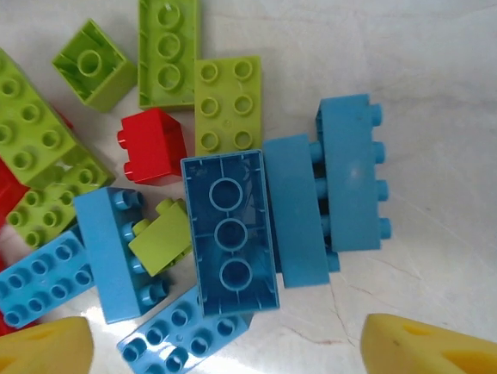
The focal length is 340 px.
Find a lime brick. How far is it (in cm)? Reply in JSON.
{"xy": [91, 64], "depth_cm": 17.6}
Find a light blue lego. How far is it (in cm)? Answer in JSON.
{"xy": [346, 147], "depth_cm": 13.7}
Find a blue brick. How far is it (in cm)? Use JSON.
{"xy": [108, 212], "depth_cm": 16.0}
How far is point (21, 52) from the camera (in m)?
0.205
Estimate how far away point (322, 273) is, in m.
0.140
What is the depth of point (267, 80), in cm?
17.5
